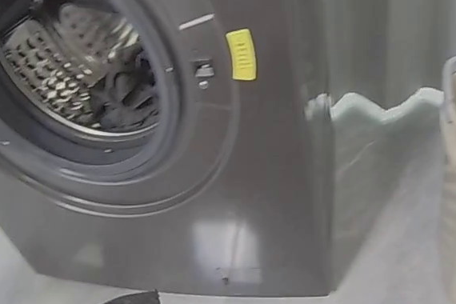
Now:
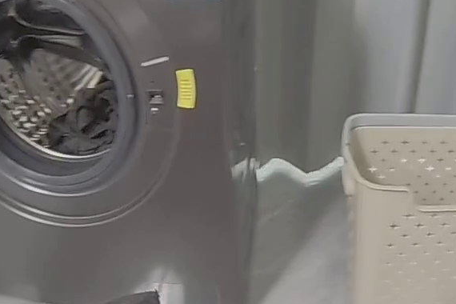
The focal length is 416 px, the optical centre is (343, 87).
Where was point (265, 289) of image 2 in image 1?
[349, 256]
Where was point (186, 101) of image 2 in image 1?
[243, 71]
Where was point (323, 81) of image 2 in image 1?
[402, 6]
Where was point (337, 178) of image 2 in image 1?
[424, 118]
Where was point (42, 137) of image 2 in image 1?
[81, 108]
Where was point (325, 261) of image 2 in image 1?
[415, 219]
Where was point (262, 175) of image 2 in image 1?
[336, 113]
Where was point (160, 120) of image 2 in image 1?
[212, 96]
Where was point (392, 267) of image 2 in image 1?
out of view
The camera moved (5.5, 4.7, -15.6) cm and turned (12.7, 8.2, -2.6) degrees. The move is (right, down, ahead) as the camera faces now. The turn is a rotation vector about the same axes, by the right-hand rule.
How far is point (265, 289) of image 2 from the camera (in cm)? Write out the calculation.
In image 1: (349, 256)
Lens distortion: too large to triangulate
Depth by eye ≈ 80.7 cm
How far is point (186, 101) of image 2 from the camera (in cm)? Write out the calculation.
In image 1: (243, 71)
Lens distortion: too large to triangulate
Depth by eye ≈ 54.2 cm
